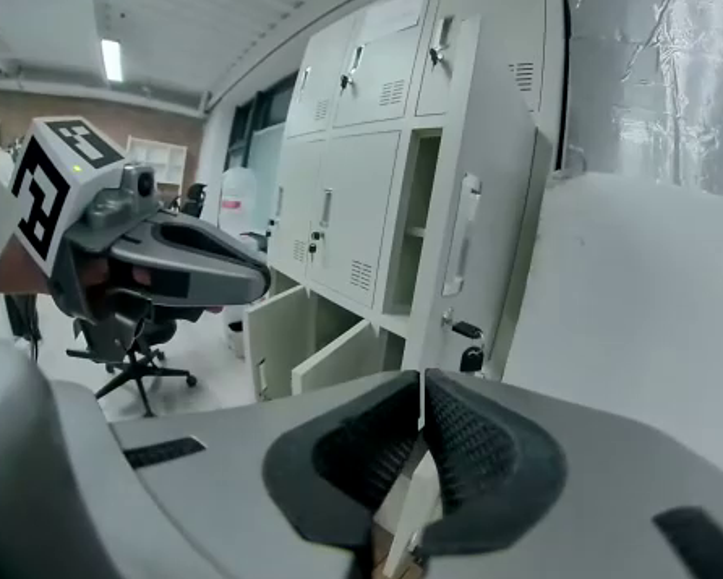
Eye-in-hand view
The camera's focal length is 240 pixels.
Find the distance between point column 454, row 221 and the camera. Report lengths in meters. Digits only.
0.183
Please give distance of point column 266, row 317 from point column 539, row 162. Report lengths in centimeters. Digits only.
70.4
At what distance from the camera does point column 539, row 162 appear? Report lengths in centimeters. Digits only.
29.3
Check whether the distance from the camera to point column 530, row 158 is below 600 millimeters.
Yes.
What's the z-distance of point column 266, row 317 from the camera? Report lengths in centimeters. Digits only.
66.2
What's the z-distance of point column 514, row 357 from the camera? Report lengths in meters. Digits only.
0.346
